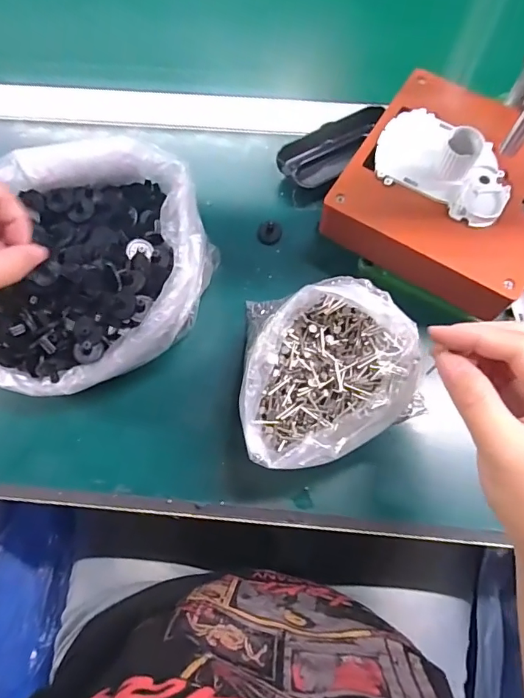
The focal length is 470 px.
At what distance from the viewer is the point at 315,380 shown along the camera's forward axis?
11.72 inches

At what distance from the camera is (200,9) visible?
177.2cm

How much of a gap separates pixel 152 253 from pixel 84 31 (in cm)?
158.4

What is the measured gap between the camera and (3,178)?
325 mm

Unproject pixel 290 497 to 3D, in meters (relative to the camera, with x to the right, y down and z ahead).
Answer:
(0.022, 0.110, 0.350)

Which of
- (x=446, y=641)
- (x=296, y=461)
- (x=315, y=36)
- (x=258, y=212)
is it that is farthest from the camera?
(x=315, y=36)

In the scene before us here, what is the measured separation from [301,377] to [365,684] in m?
0.174

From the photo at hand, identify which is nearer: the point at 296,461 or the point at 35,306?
the point at 296,461

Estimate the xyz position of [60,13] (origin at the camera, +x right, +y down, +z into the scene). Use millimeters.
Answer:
(-608, -1014, 1422)

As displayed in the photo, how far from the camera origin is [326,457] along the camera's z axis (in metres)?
0.287

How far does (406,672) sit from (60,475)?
0.879 feet

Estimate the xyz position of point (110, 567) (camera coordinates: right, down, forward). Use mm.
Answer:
(-156, 225, 484)

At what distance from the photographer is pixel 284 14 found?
1.920m

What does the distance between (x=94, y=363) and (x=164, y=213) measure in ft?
0.397

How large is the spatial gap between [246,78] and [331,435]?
2013 mm

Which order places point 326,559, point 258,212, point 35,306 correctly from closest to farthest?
point 35,306 < point 258,212 < point 326,559

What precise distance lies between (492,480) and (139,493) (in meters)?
0.240

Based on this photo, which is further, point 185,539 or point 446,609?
point 185,539

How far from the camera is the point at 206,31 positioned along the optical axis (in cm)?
181.7

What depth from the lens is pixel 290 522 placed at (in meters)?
0.348

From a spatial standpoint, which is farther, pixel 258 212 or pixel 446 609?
pixel 446 609

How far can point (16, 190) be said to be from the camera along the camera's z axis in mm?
336

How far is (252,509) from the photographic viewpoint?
0.348 metres
